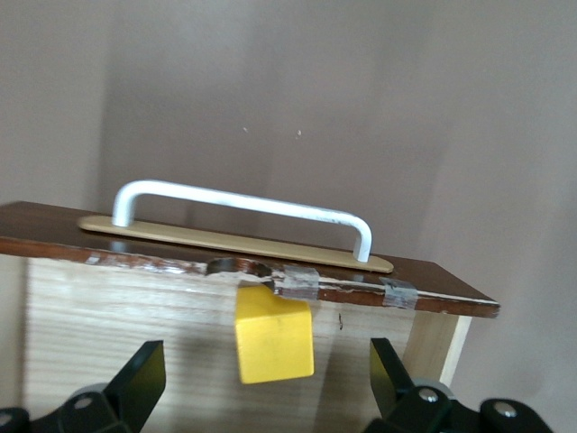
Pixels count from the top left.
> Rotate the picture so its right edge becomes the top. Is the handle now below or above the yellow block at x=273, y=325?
Below.
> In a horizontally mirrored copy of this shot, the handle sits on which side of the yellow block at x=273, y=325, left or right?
Right.
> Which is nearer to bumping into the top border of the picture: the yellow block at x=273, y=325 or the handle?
The handle.
